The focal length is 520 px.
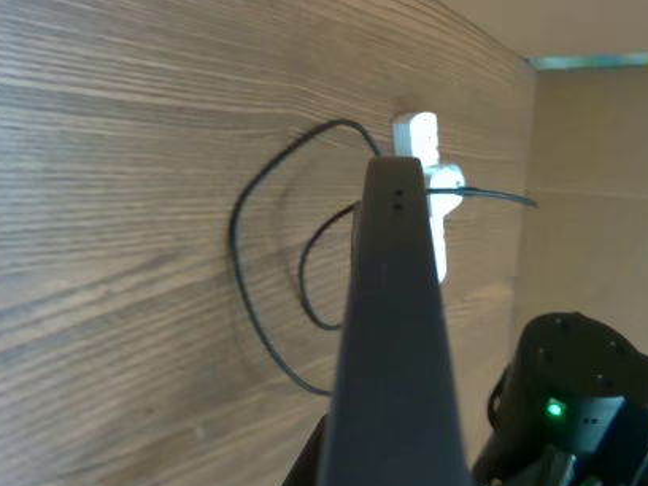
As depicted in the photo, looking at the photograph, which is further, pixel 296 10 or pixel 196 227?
pixel 296 10

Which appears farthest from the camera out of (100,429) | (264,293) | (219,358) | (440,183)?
(440,183)

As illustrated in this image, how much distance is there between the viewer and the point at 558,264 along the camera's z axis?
926mm

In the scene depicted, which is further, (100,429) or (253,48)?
(253,48)

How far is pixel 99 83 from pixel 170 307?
0.474 ft

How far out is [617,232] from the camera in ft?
2.85

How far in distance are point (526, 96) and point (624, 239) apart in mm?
303

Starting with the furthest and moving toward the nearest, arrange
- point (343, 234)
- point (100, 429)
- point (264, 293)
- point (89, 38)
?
point (343, 234)
point (264, 293)
point (100, 429)
point (89, 38)

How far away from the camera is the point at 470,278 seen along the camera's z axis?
0.77 metres

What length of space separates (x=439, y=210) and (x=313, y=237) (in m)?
0.18

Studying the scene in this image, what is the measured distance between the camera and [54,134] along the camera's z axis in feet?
0.93

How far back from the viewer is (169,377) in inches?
14.11

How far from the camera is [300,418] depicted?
47.8 cm

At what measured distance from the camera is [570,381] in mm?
223

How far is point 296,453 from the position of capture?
76 millimetres

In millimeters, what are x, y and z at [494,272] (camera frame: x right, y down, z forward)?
(289, 50, 854)

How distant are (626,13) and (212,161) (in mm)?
546

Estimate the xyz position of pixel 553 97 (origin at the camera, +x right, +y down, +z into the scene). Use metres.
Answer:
(0.413, -0.261, 0.904)

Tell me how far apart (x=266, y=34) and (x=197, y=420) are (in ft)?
0.95

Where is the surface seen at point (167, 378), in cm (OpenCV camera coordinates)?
(-10.6, 9.3, 35.7)

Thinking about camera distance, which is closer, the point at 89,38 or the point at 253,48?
the point at 89,38

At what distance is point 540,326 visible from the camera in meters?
0.25

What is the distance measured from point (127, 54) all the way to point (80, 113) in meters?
0.05
